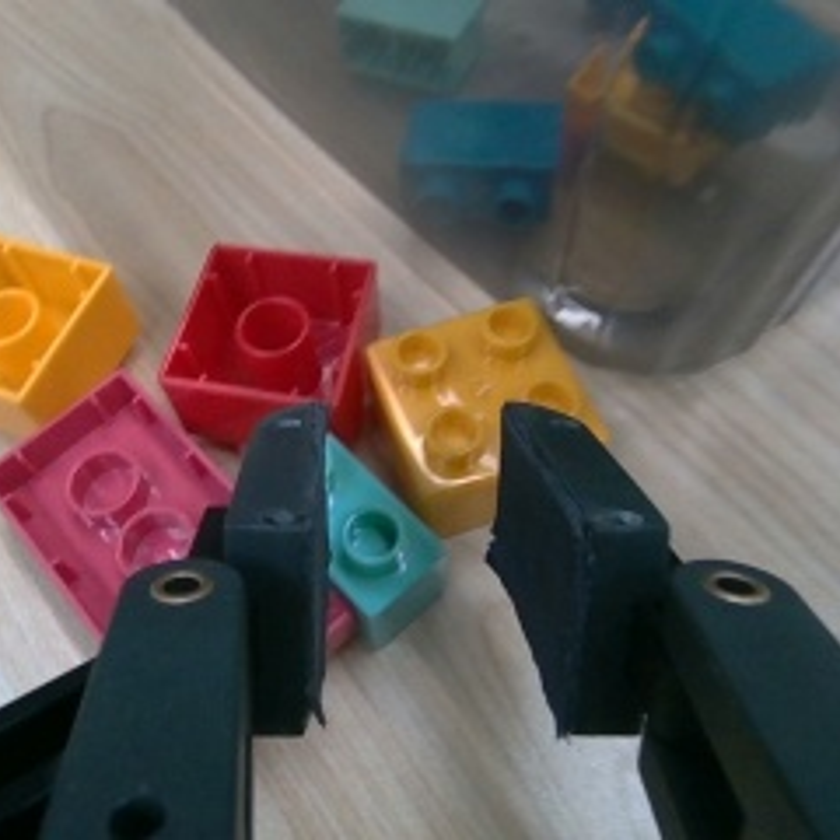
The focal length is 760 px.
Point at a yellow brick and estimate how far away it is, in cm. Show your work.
Location: (470, 421)
Opposite edges: (393, 455), (560, 353)
Size in pixels = √((560 − 393)² + (455 − 353)²) = 196 px
True size ≈ 3.3 cm
Distance from the camera = focal length × true size / size in pixels = 760 × 3.3 / 196 = 12.8 cm
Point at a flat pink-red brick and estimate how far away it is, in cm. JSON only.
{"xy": [103, 502], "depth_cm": 13.2}
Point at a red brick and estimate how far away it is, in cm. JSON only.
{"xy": [271, 341], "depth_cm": 13.8}
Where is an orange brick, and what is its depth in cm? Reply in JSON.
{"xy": [12, 334], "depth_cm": 14.4}
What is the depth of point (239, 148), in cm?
18.9
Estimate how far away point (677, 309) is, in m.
0.125
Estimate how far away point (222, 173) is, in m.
0.185
